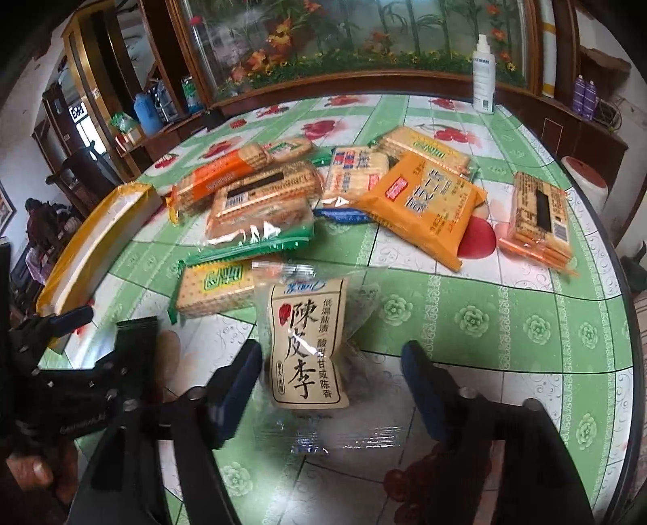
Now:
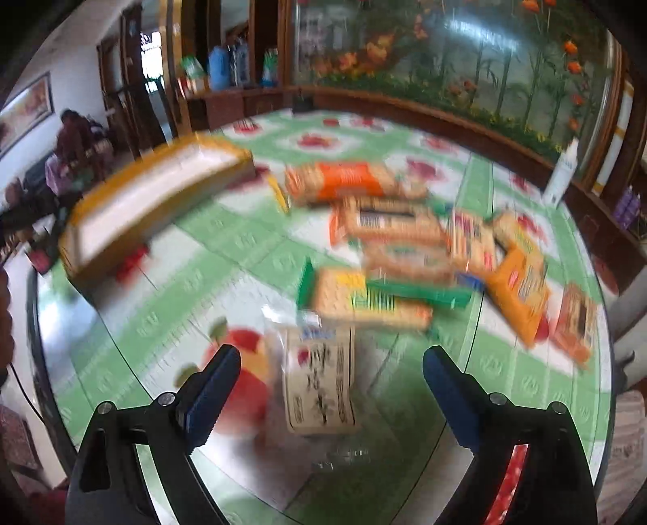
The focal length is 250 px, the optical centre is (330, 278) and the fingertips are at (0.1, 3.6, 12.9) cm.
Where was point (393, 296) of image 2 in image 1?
[238, 263]
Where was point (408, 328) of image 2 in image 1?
[261, 292]
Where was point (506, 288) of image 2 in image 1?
[383, 201]
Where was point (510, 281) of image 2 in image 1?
[390, 191]
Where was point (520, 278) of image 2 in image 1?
[412, 184]
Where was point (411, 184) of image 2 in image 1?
[291, 147]
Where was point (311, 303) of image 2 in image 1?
[176, 298]
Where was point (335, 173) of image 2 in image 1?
[205, 171]
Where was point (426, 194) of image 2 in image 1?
[311, 149]
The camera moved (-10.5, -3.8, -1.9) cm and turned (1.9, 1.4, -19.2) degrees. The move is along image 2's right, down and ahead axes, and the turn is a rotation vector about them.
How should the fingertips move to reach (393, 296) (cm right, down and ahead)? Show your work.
In image 1: (238, 263)
Lens distortion: small
With the camera's turn undone = (238, 263) rotated by (-1.9, -1.4, 19.2) degrees = (240, 240)
Shift in x = 240 - 393 = -153 px
Pixels from centre = 240 - 330 = -90 px
Depth = (focal length * move right - pixels from centre * move ahead) / shift = (250 * (-10.5) - (-90) * (-1.9)) / (-153) = (-2625 - 171) / (-153) = -2796 / (-153) = 18.3 cm
Right of the camera = (x - centre x) * depth / focal length = (393 - 330) * 18.3 / 250 = 4.6 cm
Down from the camera = (y - centre y) * depth / focal length = (296 - 278) * 18.3 / 250 = 1.3 cm
Offset = (right, down, depth) - fingertips = (4.6, 1.3, 18.3) - (0.1, 3.6, 12.9) = (4.5, -2.3, 5.4) cm
Would the fingertips close on that exact spot? no
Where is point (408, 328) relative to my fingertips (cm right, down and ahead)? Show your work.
In image 1: (261, 292)
Lens distortion: small
With the camera's turn undone = (261, 292) rotated by (-1.9, -1.4, 19.2) degrees = (252, 276)
Shift in x = 252 - 408 = -156 px
Pixels from centre = 252 - 330 = -78 px
Depth = (focal length * move right - pixels from centre * move ahead) / shift = (250 * (-10.5) - (-78) * (-1.9)) / (-156) = (-2625 - 148.2) / (-156) = -2773.2 / (-156) = 17.8 cm
Right of the camera: about 5.9 cm
Down from the camera: about 3.8 cm
Offset = (right, down, depth) - fingertips = (5.9, 3.8, 17.8) - (0.1, 3.6, 12.9) = (5.8, 0.2, 4.9) cm
Would the fingertips close on that exact spot? no
